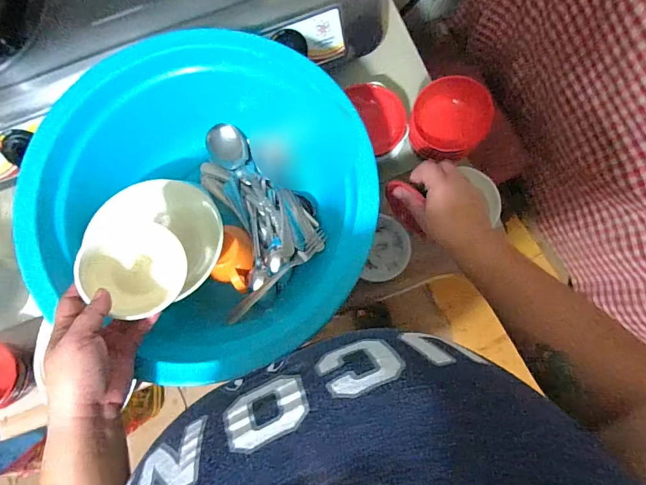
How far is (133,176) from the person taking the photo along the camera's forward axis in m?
0.54

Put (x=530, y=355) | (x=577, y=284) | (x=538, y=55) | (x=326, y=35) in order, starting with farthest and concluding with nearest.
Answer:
(x=577, y=284) → (x=538, y=55) → (x=326, y=35) → (x=530, y=355)

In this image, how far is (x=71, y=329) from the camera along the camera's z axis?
333 mm

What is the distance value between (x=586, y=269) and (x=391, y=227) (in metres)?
0.80

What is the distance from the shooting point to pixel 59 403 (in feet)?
1.04

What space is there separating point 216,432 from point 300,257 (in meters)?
0.34

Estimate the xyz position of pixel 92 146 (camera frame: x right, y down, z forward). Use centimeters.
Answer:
(-28.8, -12.0, 48.2)

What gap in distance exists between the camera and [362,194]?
0.43 metres

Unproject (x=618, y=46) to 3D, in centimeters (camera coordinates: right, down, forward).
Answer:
(54.3, -36.0, 71.8)

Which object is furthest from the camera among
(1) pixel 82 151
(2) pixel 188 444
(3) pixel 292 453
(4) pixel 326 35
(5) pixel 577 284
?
(5) pixel 577 284

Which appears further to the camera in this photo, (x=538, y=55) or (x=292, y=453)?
(x=538, y=55)

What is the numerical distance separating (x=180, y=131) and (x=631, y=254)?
97.9cm

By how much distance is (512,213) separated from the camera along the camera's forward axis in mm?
1259

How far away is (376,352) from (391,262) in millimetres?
319

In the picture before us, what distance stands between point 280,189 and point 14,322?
0.44 metres

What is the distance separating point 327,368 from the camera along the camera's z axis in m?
0.24

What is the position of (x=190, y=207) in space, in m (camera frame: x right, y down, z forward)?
(-0.178, -0.047, 0.518)

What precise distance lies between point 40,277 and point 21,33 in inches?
13.88

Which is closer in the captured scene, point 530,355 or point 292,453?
point 292,453

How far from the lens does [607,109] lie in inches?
31.38

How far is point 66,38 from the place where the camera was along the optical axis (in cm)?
55.7

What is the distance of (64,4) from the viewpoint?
0.54m

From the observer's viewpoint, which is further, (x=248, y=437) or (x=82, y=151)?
(x=82, y=151)
